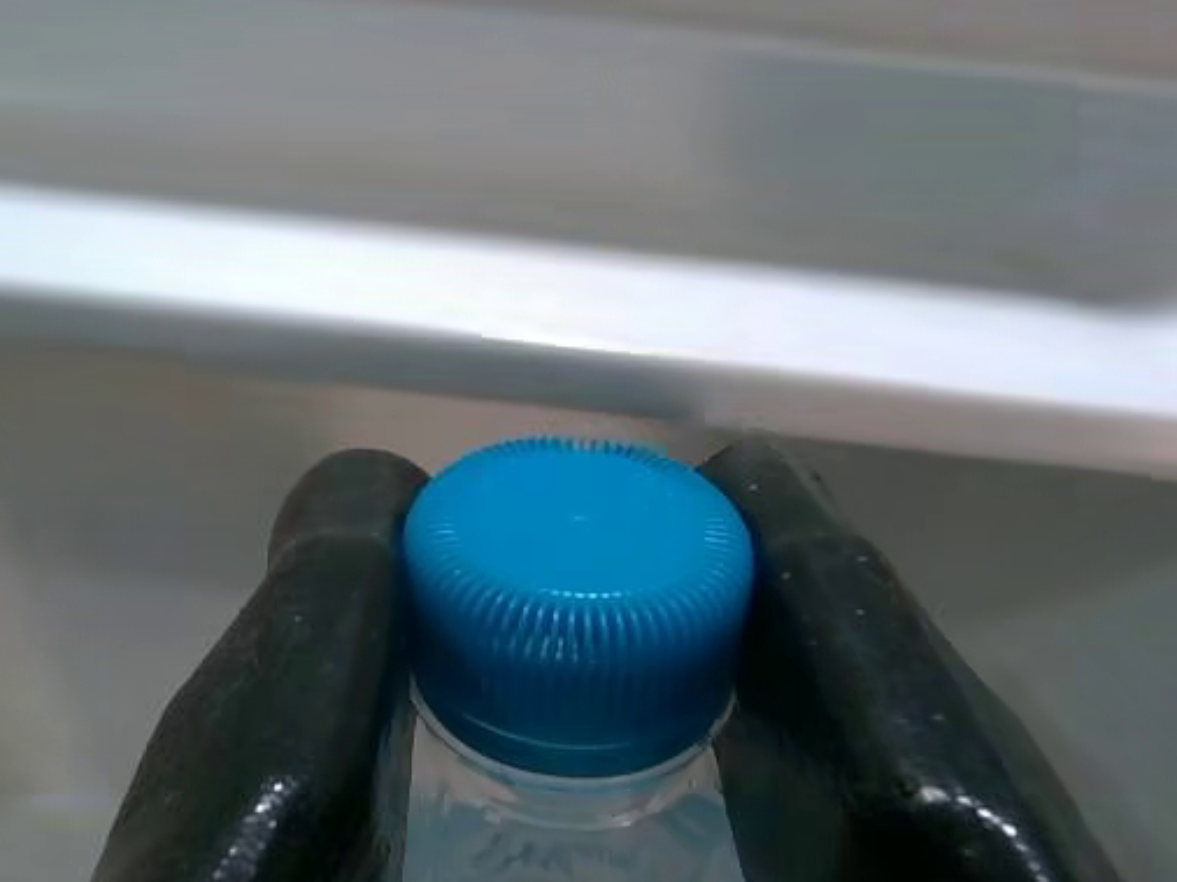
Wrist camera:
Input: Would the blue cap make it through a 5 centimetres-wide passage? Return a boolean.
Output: true
